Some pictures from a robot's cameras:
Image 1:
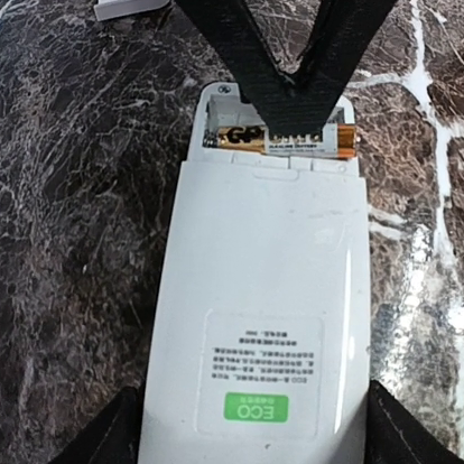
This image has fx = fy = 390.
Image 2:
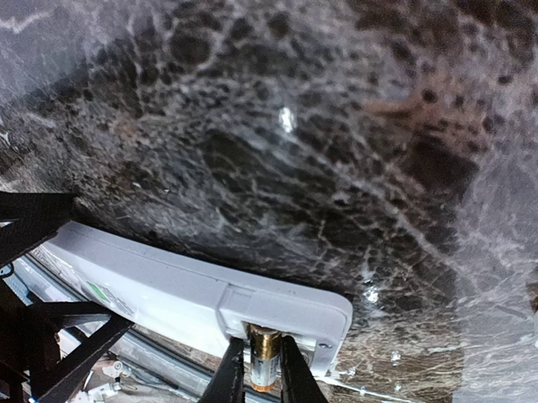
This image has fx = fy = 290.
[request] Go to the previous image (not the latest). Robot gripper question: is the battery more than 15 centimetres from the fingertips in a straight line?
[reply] No.
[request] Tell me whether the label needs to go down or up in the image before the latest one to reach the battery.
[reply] Up.
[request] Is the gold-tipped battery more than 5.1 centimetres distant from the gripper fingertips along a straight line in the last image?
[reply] No.
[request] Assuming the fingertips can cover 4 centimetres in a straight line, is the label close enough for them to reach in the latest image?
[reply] Yes.
